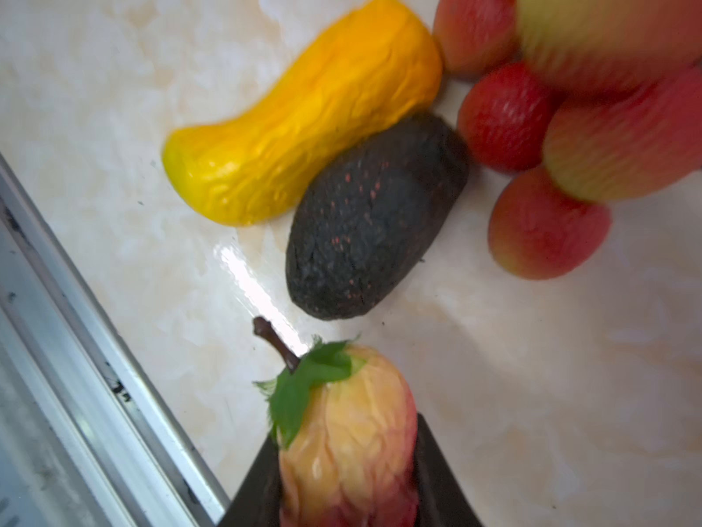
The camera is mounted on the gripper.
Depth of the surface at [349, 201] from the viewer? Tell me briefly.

The range from the camera to the surface at [349, 201] is 10.0 cm.

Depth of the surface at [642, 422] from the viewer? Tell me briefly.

The range from the camera to the surface at [642, 422] is 12.8 cm.

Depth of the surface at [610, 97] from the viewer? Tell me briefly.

The range from the camera to the surface at [610, 97] is 7.8 cm.

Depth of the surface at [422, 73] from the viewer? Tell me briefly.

The range from the camera to the surface at [422, 73] is 11.5 cm.

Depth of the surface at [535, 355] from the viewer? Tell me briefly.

The range from the camera to the surface at [535, 355] is 13.4 cm.

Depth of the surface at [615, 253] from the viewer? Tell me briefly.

The range from the camera to the surface at [615, 253] is 13.1 cm.

